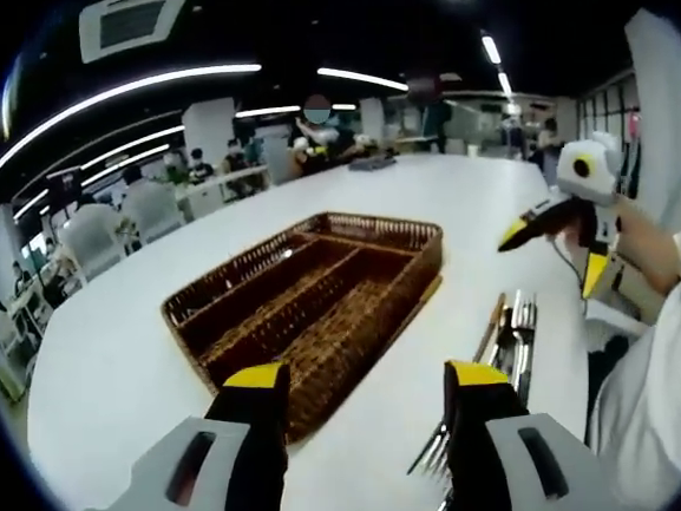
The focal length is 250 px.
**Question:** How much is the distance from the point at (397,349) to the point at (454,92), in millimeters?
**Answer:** I get 4812 millimeters.

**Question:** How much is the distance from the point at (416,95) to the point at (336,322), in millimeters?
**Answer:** I get 1951 millimeters.

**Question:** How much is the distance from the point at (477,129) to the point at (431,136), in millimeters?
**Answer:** I get 3053 millimeters.

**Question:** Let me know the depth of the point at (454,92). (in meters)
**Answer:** Roughly 3.430 meters.

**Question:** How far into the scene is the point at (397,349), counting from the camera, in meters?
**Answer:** Roughly 0.223 meters from the viewpoint.

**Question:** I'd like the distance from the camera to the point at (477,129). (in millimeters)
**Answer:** Roughly 3599 millimeters from the viewpoint.

